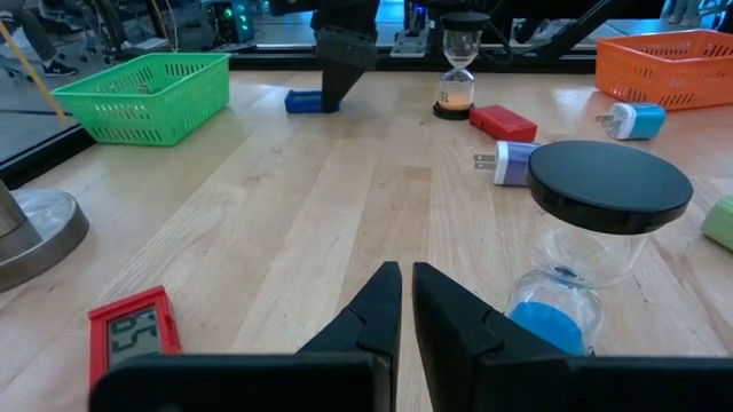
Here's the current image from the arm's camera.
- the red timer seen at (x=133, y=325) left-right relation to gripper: left
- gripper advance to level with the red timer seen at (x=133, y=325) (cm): 5
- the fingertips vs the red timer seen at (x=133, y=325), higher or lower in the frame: higher
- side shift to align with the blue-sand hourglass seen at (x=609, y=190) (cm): 6 to the right
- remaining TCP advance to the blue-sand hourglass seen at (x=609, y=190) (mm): 7
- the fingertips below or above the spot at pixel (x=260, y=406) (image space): above
